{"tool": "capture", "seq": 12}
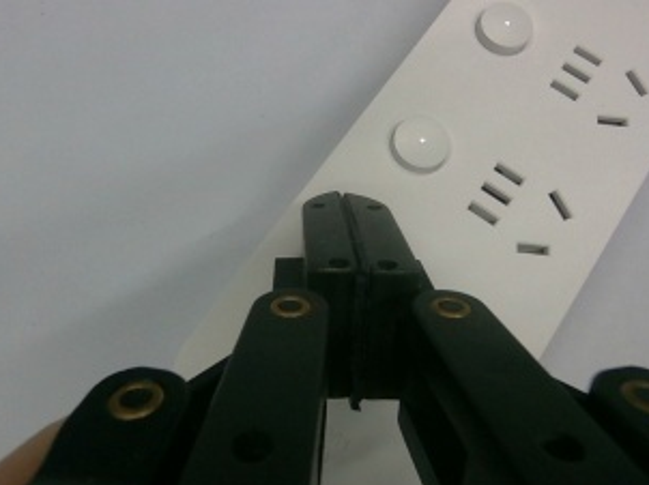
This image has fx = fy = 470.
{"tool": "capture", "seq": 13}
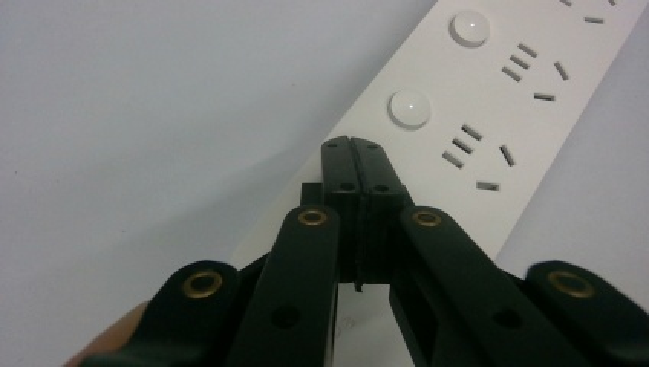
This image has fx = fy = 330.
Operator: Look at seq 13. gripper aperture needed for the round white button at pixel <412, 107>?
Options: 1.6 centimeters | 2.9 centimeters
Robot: 1.6 centimeters
